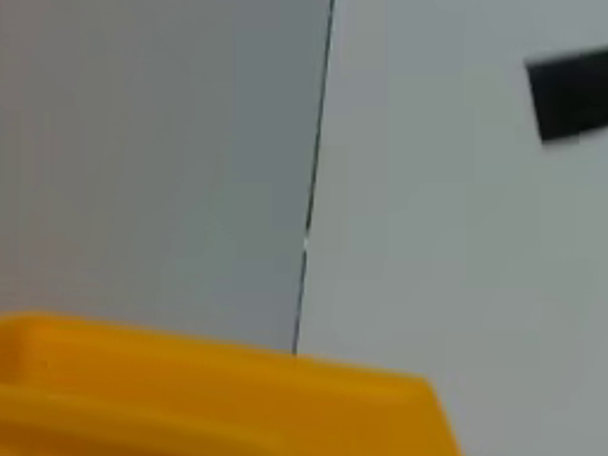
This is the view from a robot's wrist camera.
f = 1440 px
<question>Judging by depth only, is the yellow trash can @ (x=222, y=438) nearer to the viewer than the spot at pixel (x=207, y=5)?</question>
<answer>yes</answer>
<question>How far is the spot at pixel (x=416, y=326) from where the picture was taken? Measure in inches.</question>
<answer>approx. 35.2 in</answer>
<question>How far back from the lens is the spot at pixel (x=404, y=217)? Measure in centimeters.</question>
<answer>approx. 89.4 cm</answer>
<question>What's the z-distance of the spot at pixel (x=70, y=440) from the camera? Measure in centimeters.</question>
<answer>approx. 45.6 cm</answer>
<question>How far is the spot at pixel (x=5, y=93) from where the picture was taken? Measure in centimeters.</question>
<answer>approx. 63.7 cm</answer>
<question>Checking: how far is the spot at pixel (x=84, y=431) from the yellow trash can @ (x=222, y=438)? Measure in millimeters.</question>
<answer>approx. 49 mm</answer>
